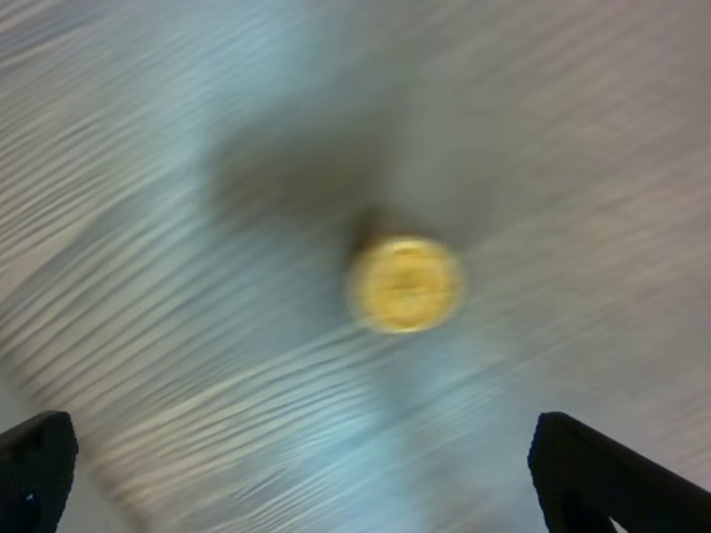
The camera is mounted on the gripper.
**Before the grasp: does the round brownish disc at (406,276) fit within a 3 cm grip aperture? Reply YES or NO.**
NO.

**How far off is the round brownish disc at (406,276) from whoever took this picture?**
~24.5 cm.

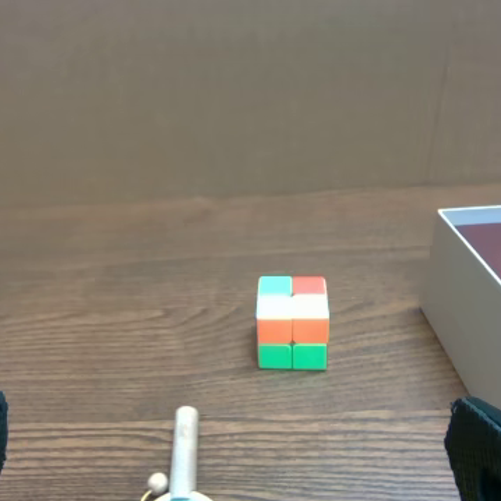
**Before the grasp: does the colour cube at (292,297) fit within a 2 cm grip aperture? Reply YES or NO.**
NO.

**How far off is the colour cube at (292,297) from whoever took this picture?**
~32.1 cm.

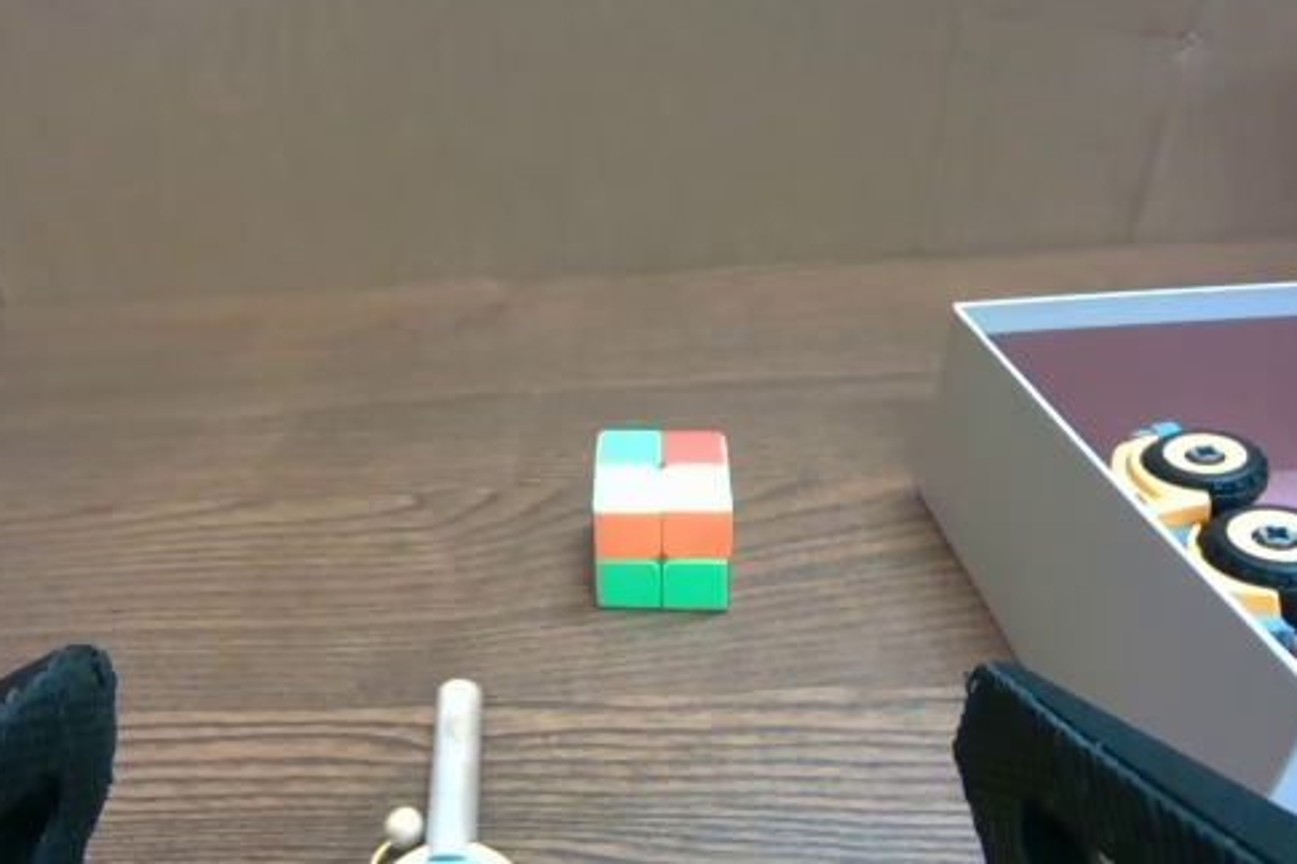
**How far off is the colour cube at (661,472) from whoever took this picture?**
~32.0 cm.

